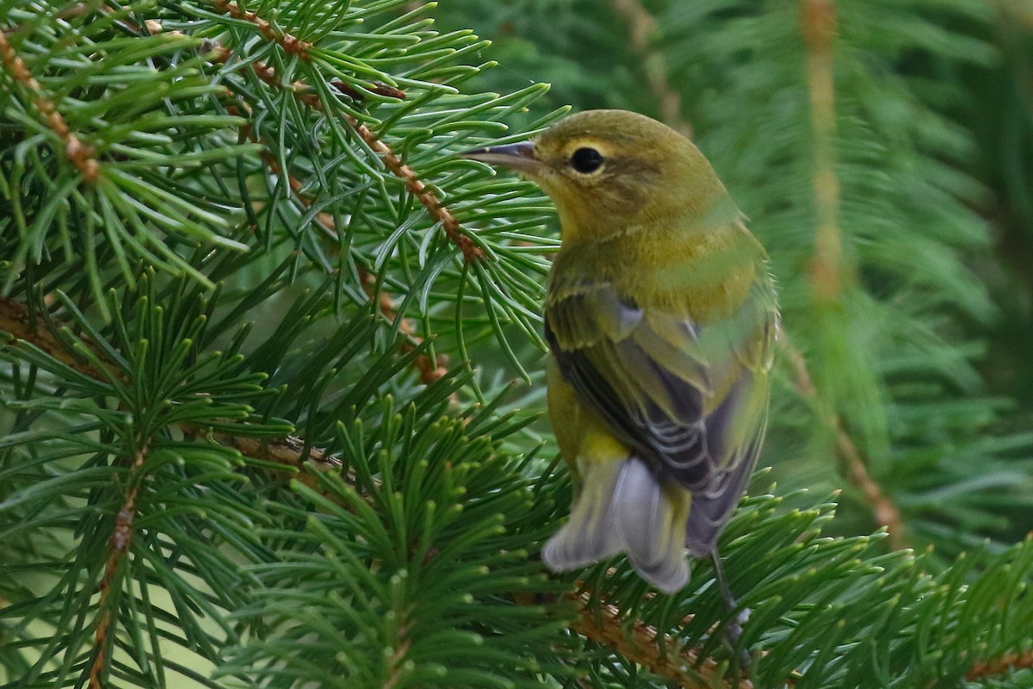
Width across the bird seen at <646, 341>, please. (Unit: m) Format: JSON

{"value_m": 0.047}

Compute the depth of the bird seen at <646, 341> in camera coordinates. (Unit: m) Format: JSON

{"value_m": 0.363}

